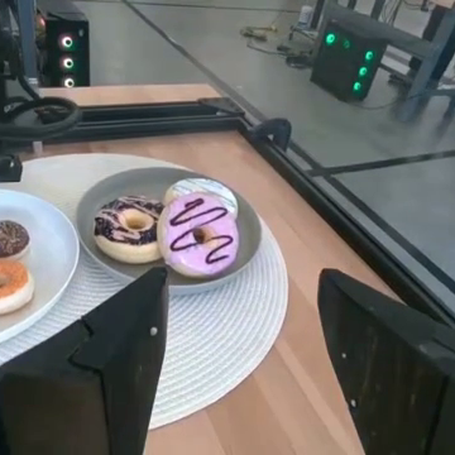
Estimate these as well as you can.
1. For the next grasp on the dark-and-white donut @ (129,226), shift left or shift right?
left
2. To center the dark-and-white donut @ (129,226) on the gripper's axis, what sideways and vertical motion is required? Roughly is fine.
8 centimetres to the left; 9 centimetres down
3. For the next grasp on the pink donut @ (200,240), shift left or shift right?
left
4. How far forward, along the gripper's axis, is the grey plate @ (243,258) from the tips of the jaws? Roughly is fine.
28 centimetres
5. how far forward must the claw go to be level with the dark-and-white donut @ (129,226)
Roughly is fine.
28 centimetres
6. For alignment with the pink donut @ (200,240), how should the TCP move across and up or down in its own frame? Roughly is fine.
2 centimetres to the left; 9 centimetres down
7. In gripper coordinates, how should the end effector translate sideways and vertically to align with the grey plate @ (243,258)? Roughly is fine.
3 centimetres to the right; 12 centimetres down
